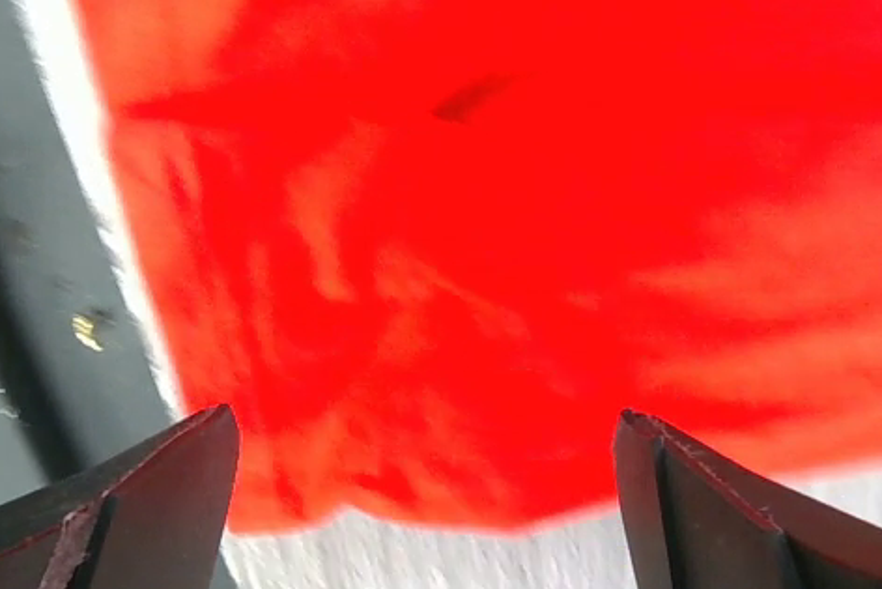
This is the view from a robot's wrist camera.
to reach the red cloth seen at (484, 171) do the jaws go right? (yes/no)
Yes

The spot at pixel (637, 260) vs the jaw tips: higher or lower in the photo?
In the photo, the spot at pixel (637, 260) appears higher than the jaw tips.

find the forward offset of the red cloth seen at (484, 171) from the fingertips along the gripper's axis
About 6.3 centimeters along the axis.

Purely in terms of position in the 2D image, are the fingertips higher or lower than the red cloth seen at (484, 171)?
The fingertips are lower in the 2D image.

